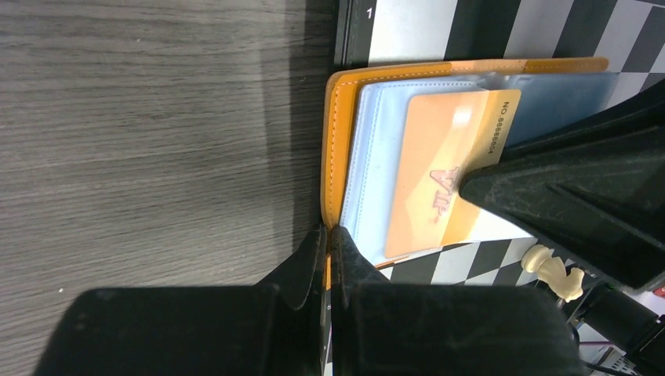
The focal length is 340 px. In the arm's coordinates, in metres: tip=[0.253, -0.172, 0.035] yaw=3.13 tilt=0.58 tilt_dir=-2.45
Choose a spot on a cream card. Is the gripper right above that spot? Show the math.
Cream card: at (439, 173)
Where the gripper would land: (303, 204)
Offset right in the image: about 0.054 m
Offset up in the image: about 0.021 m
Image right, in the arm's axes = (cos(yaw), sin(yaw)) = (cos(3.13), sin(3.13)) = (-1.000, 0.012)
Image up, in the arm's axes = (-sin(yaw), cos(yaw)) = (-0.012, -1.000)
Move = offset right * image right + offset up * image up = 0.054 * (-1.000, 0.012) + 0.021 * (-0.012, -1.000) = (-0.054, -0.020) m
New position = tip + move = (0.253, -0.172) + (-0.054, -0.020) = (0.199, -0.192) m
Length of the move = sqrt((-0.054)^2 + (-0.020)^2) = 0.058 m
Lined up (within 0.02 m)? 0.058 >= 0.02, so no
